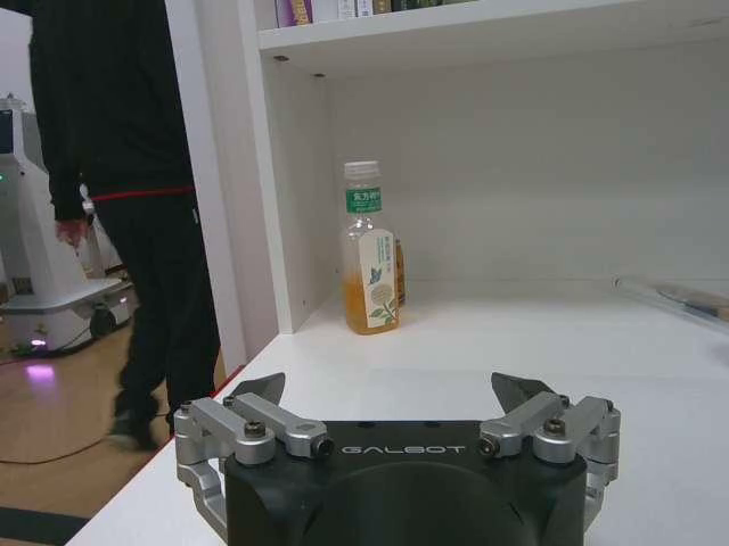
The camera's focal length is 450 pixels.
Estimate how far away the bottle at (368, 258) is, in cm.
52.8
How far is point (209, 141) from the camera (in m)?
0.768
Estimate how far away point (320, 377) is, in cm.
45.1
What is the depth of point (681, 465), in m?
0.290
